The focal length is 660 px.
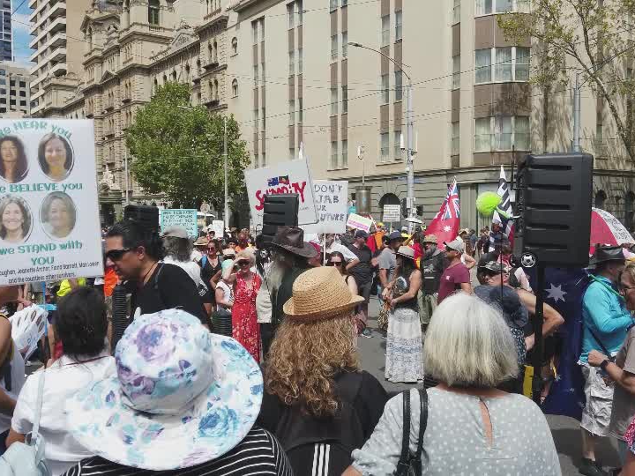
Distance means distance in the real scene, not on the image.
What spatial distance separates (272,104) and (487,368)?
43.5 m

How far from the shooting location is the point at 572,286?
6.71 meters

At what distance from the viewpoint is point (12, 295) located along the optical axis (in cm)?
424

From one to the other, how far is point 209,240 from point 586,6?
19705 mm

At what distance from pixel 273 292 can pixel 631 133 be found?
29.1m

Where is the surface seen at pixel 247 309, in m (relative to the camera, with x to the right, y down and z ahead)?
(-0.87, 0.89, 8.09)

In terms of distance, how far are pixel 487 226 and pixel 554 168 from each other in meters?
25.7

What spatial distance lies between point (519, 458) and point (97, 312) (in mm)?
1912

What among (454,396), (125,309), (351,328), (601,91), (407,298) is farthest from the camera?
(601,91)

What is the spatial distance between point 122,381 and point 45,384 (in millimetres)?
1062

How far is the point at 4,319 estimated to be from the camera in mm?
3503

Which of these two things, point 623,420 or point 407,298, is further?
point 407,298

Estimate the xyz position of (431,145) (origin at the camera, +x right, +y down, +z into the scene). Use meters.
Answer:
(5.59, -4.52, 32.43)

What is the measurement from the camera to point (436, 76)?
31888 millimetres

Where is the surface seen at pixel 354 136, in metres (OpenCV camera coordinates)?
(2.12, -5.78, 37.33)

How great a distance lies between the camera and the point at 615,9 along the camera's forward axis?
31463 mm

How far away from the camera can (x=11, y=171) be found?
398 centimetres

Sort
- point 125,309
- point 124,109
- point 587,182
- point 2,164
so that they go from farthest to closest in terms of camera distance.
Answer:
point 124,109
point 125,309
point 587,182
point 2,164

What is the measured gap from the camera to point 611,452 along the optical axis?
20.8 ft

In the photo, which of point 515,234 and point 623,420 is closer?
point 623,420

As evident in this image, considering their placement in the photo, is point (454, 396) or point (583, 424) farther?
point (583, 424)

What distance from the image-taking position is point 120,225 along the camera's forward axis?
4.54m

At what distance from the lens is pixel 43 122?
4061 mm
